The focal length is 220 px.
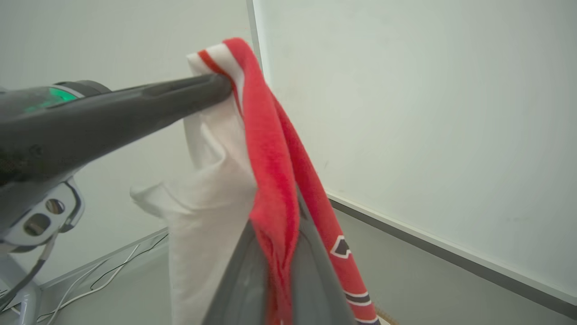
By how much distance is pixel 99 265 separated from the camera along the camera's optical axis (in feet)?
2.442

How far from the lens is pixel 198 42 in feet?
2.541

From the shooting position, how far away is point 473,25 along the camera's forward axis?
430mm

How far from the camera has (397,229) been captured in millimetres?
745

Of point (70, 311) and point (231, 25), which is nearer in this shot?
point (70, 311)

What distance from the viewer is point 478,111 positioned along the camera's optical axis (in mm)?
475

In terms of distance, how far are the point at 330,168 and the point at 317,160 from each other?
0.069m

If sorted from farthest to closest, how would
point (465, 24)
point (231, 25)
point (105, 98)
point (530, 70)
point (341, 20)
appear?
point (231, 25)
point (341, 20)
point (465, 24)
point (530, 70)
point (105, 98)

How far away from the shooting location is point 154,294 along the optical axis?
61.4 centimetres

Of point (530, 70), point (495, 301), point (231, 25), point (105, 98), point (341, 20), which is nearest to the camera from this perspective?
point (105, 98)

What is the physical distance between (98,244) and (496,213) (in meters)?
1.184

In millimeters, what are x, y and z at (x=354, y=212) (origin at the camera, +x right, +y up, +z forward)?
(261, -137, 886)

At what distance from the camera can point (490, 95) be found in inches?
17.69

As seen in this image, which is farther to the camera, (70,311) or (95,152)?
(70,311)

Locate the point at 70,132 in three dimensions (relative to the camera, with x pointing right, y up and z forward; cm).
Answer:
(-8.7, 1.8, 8.5)

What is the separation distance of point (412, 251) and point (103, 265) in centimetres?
106.0

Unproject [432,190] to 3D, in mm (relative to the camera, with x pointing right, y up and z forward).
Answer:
(403, -34, 614)

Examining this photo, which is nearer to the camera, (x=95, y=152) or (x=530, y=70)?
(x=95, y=152)

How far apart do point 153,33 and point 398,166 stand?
0.876 m

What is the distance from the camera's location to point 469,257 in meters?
0.585

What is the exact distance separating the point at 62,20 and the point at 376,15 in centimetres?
84.1

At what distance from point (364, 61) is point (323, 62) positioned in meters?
0.163

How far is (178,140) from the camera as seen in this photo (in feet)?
2.646
